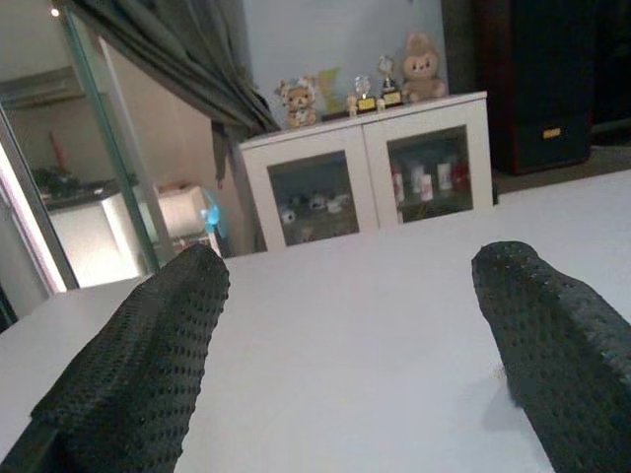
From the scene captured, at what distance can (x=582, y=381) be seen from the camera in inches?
2.48

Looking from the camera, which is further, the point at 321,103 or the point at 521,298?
the point at 321,103

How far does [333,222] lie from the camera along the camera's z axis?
1160 mm

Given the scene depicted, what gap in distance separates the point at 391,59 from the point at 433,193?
0.451 m

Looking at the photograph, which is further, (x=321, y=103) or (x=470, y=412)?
(x=321, y=103)

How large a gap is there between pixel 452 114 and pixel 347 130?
282 mm

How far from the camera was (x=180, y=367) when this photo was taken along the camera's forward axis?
0.244ft

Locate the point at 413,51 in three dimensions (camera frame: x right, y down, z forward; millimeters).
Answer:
(293, -578, 1231)

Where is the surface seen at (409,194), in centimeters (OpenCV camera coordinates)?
(26.4, -12.9, 116.7)

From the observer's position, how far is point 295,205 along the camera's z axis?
3.726 ft

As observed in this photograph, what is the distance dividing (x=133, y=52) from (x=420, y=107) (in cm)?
83.1

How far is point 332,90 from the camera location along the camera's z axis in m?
1.247

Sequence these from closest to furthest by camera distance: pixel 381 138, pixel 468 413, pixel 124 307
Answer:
pixel 124 307
pixel 468 413
pixel 381 138

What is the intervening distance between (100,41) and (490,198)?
1.232m

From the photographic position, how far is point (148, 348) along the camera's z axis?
0.211 ft

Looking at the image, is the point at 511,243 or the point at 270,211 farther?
the point at 270,211

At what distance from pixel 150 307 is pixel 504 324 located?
0.073 m

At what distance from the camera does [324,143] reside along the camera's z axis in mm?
1065

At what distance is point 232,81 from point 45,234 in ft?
2.497

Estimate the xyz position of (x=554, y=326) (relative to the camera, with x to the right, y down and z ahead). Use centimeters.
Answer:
(4.1, 1.5, 7.0)

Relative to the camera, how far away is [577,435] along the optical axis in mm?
65

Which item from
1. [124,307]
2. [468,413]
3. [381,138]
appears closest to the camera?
[124,307]

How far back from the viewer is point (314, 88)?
1223 millimetres
